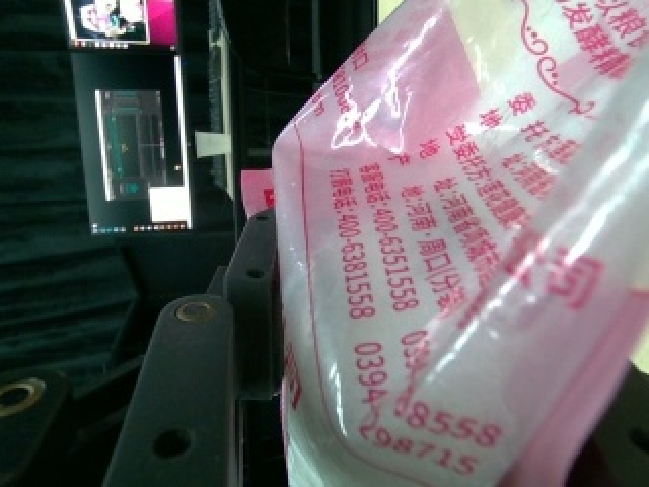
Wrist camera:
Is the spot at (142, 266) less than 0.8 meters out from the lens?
no
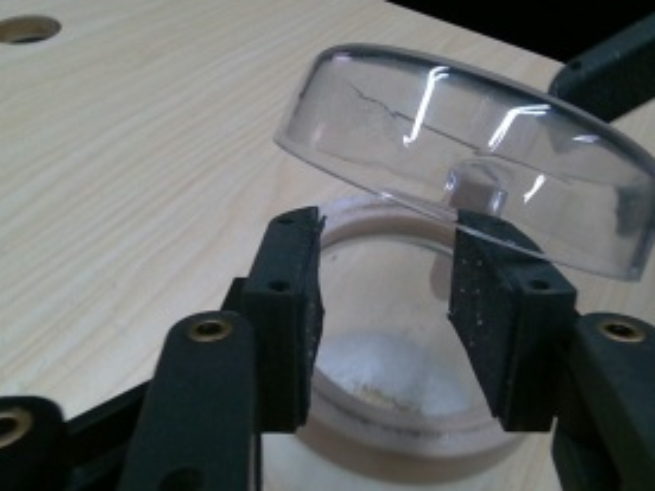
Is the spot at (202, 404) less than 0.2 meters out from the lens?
yes
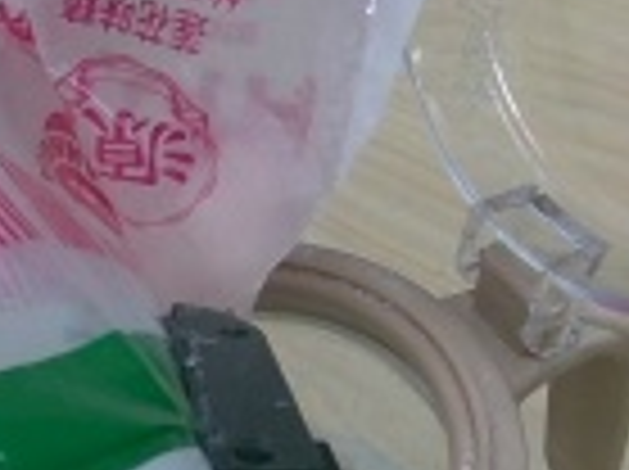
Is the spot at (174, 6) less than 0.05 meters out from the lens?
no
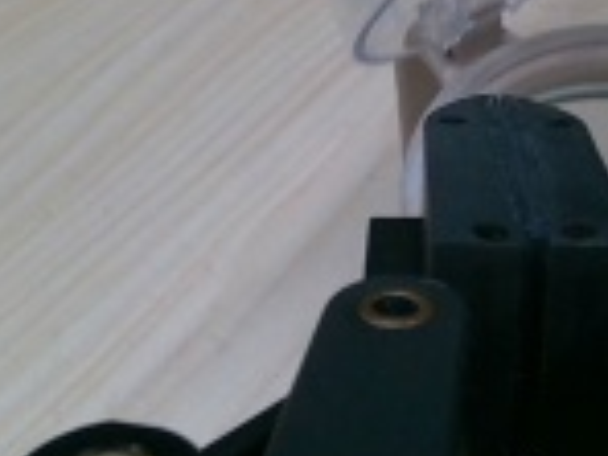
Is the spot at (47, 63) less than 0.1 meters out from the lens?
no
